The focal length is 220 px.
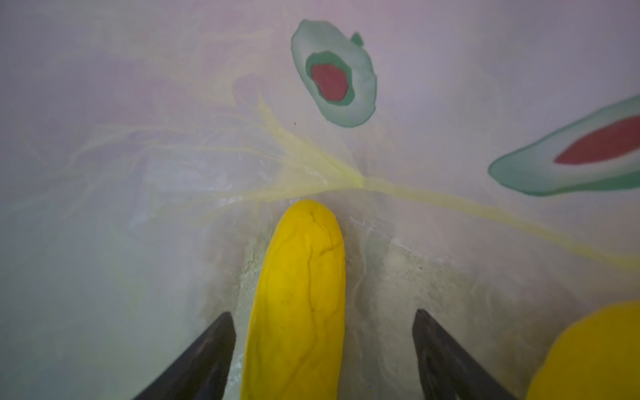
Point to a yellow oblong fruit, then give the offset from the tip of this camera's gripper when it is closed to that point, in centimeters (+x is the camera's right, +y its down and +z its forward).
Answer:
(300,294), offset (-0.9, -0.5, 1.4)

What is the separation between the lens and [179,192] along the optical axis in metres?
0.226

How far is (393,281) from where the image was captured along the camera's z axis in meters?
0.146

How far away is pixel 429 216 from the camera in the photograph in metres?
0.164

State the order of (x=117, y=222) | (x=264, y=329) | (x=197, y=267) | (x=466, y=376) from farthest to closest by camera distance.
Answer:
(x=117, y=222) > (x=197, y=267) > (x=264, y=329) > (x=466, y=376)

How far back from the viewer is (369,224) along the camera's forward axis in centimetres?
17.0

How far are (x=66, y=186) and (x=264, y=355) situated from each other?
1.110 feet

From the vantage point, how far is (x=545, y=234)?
0.470ft

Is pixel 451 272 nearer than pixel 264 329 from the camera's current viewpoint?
No

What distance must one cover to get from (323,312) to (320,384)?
0.085 feet

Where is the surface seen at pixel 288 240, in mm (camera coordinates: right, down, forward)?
(-18, 24, 126)

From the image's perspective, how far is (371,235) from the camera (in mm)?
165

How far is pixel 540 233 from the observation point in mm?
144

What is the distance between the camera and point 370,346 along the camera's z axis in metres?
0.129

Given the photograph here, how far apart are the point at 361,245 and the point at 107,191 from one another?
28.4cm

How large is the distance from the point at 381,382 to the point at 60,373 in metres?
0.214

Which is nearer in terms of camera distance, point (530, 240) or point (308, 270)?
point (308, 270)

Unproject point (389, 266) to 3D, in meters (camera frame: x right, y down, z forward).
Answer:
(0.046, 0.045, 0.151)
